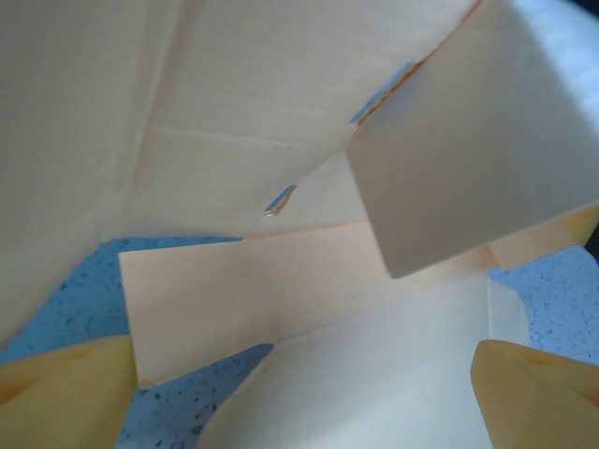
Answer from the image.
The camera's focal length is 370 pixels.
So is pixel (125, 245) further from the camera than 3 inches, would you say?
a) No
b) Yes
b) Yes
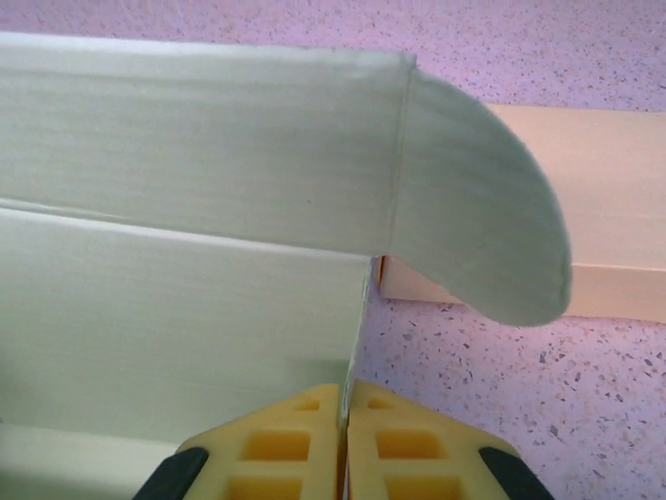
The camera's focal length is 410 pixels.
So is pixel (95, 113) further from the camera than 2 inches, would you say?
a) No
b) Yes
b) Yes
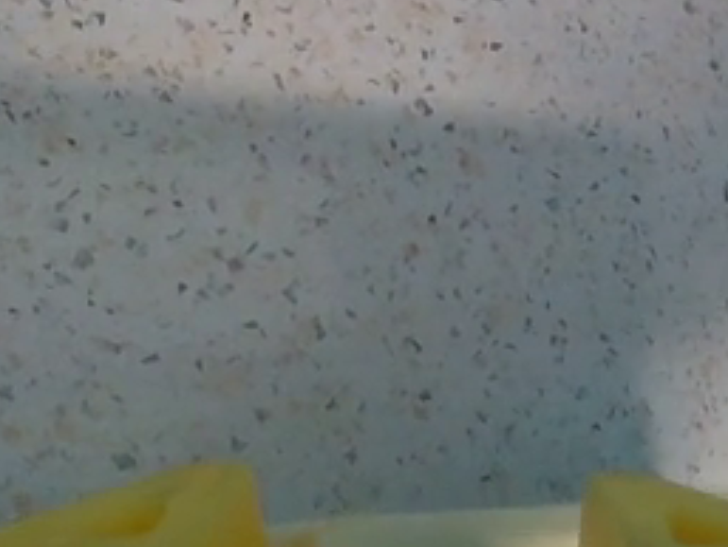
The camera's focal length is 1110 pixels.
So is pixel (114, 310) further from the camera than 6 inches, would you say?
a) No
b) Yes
b) Yes
